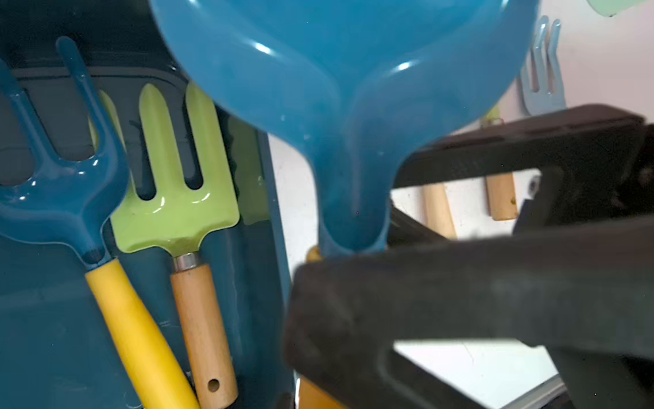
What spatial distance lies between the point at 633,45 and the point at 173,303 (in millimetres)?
613

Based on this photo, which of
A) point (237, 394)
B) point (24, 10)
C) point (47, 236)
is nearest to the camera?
point (24, 10)

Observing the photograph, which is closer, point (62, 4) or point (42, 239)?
point (62, 4)

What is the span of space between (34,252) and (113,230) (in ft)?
0.127

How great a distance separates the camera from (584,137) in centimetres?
9.3

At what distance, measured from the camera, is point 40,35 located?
0.200 metres

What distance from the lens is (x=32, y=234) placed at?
20.6 centimetres

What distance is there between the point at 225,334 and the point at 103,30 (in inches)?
6.77

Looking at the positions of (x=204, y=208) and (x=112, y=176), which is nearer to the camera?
(x=112, y=176)

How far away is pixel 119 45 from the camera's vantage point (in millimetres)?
221

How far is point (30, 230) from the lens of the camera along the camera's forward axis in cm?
20.5

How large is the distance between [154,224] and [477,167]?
7.64 inches

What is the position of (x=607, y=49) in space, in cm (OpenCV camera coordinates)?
(35.2, -18.1, 46.5)

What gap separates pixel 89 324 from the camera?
223 mm

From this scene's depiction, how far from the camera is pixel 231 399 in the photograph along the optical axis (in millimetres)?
229

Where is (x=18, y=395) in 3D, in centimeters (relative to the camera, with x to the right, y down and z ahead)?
(-16.1, 9.3, 20.9)

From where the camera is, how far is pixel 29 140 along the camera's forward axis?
0.208 m

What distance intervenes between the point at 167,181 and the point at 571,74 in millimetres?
444

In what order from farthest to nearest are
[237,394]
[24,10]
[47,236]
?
[237,394]
[47,236]
[24,10]

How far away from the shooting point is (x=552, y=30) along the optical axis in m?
0.414

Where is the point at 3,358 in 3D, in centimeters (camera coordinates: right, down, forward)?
(-16.7, 7.5, 20.7)

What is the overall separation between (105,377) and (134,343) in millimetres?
30
